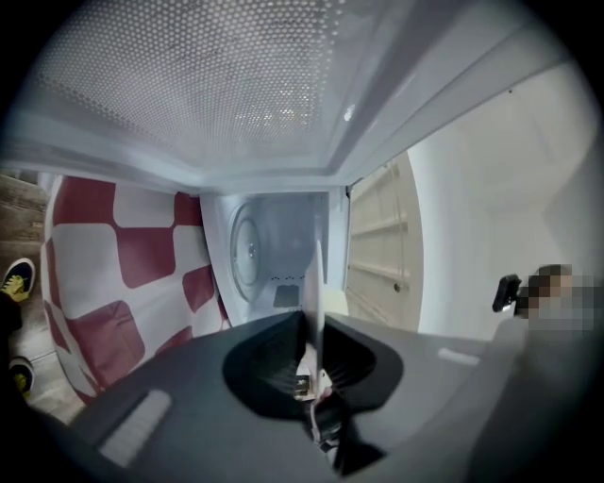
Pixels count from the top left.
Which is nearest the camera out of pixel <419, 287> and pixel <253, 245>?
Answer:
pixel <253, 245>
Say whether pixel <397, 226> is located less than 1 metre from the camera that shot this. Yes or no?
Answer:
no
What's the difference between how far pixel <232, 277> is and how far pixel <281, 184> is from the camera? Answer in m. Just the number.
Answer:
0.076
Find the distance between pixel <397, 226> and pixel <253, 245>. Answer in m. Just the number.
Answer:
3.523
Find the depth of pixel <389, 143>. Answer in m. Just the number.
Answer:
0.072
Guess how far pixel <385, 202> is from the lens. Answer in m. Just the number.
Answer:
3.394
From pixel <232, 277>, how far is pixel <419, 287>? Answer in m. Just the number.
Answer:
1.739
